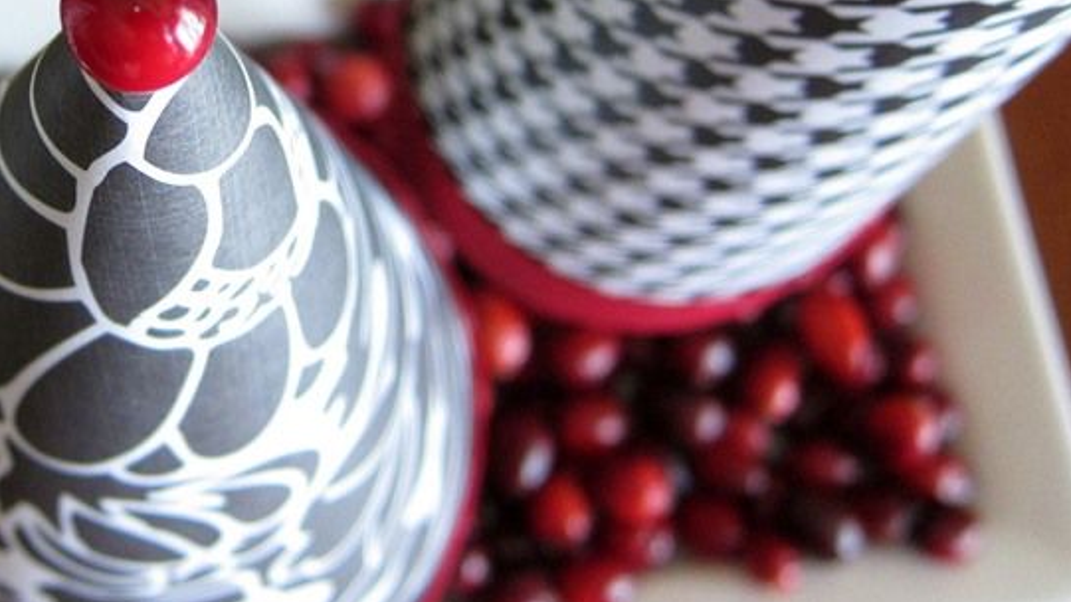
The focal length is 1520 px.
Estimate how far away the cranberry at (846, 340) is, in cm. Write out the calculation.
Edges: (819, 291), (859, 389)
Actual span ≈ 2.6 cm
Apparent span = √((859 - 819)² + (389 - 291)²) = 106 px
Distance from the camera = focal length · actual span / apparent span = 1520 · 2.6 / 106 = 37.3 cm
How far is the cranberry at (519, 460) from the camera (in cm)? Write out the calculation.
Edges: (522, 408), (522, 501)
Actual span ≈ 2.2 cm
Apparent span = 501 - 408 = 93 px
Distance from the camera = focal length · actual span / apparent span = 1520 · 2.2 / 93 = 36.0 cm
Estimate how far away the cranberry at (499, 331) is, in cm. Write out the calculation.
Edges: (489, 291), (506, 382)
Actual span ≈ 2.2 cm
Apparent span = √((506 - 489)² + (382 - 291)²) = 93 px
Distance from the camera = focal length · actual span / apparent span = 1520 · 2.2 / 93 = 36.0 cm
